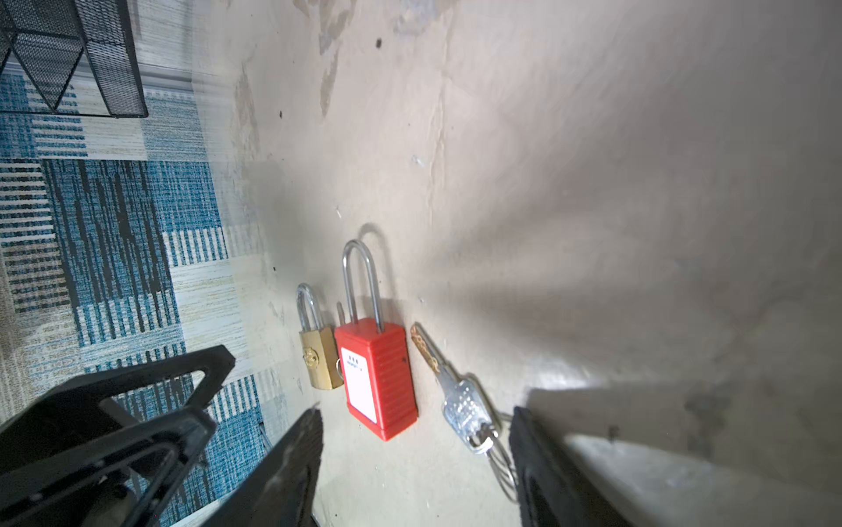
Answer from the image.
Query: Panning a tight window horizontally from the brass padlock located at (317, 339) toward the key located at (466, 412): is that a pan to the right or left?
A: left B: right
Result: B: right
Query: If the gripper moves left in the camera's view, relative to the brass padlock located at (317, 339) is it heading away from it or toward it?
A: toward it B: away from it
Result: A: toward it
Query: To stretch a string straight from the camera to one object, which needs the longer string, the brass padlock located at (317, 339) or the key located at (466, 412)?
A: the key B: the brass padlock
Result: B: the brass padlock
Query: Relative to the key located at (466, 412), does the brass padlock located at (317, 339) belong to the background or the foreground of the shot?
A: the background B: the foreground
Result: A: the background
